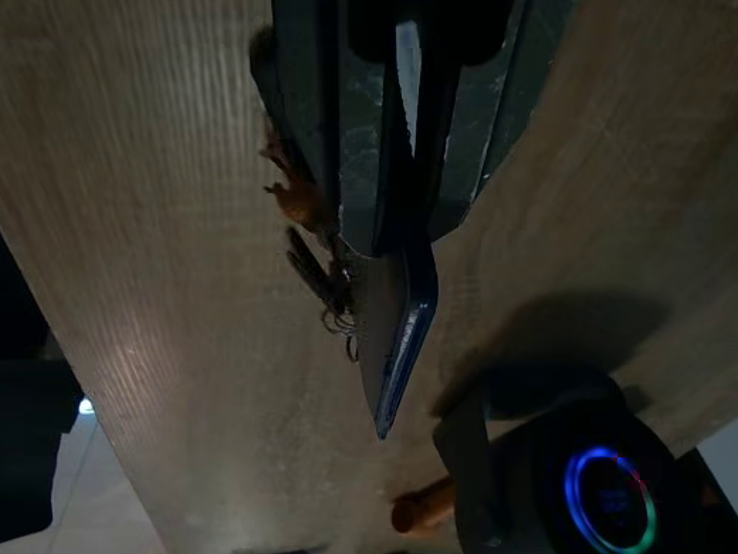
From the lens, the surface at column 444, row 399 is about 18.3 inches away.
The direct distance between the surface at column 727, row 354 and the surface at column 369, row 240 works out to 21.3 inches.
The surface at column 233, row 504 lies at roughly 21.9 inches from the camera.
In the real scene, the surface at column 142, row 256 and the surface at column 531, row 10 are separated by 9.2 inches, point to point.
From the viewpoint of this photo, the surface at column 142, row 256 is 10.3 inches away.
